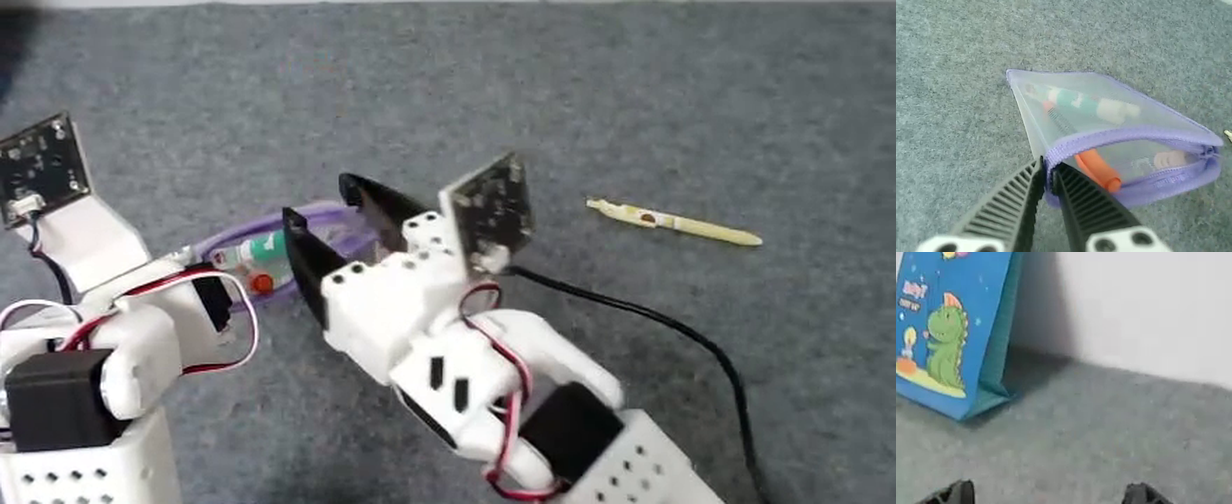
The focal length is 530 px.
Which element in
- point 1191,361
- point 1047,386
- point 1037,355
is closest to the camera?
point 1191,361

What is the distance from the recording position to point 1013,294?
1.841 feet

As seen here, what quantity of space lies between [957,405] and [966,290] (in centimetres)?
12.8

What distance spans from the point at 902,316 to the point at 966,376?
153 millimetres

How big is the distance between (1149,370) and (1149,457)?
5.46 inches

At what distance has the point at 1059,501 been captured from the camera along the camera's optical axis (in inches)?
17.48

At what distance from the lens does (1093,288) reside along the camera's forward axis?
0.575m

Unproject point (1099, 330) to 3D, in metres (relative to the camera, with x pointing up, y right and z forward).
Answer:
(0.053, 0.039, 0.601)

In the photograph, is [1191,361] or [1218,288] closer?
[1218,288]

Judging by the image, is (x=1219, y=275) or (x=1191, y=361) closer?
(x=1219, y=275)

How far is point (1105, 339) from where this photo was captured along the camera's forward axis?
0.602 meters

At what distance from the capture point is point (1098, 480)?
456 mm

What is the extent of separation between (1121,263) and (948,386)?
22.5cm

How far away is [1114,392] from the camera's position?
56.5 cm

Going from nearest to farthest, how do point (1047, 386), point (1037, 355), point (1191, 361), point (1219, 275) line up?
1. point (1219, 275)
2. point (1191, 361)
3. point (1047, 386)
4. point (1037, 355)

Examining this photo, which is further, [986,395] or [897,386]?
[897,386]

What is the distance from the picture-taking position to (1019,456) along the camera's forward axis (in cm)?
50.9

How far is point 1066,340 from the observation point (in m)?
0.643

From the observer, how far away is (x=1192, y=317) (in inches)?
20.39

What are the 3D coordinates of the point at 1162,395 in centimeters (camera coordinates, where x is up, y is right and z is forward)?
(-1.7, 9.9, 54.5)

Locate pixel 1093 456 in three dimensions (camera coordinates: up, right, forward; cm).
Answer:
(-7.2, 2.7, 48.6)

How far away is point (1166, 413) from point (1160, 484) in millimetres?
97

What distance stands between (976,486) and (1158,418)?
0.183 metres
